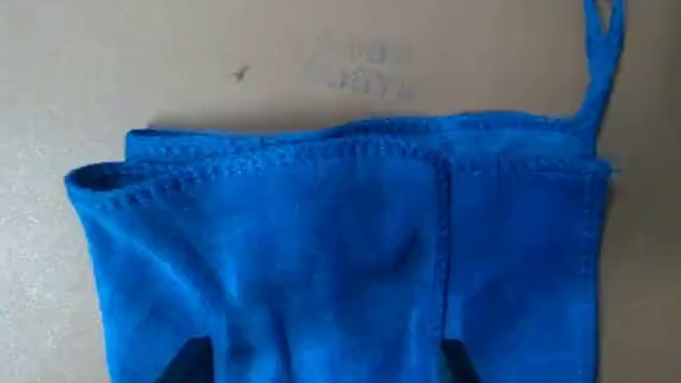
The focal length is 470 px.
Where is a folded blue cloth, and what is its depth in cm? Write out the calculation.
Pixel: (327, 259)
Edges: (108, 360), (607, 191)
Size in pixels = sqrt((607 - 108)^2 + (360 - 191)^2) = 527 px
Physical size: about 17.6 cm
Depth = focal length * physical size / size in pixels = 470 * 17.6 / 527 = 15.7 cm
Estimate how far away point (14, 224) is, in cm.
15.6
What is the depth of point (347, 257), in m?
0.15
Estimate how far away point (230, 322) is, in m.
0.15
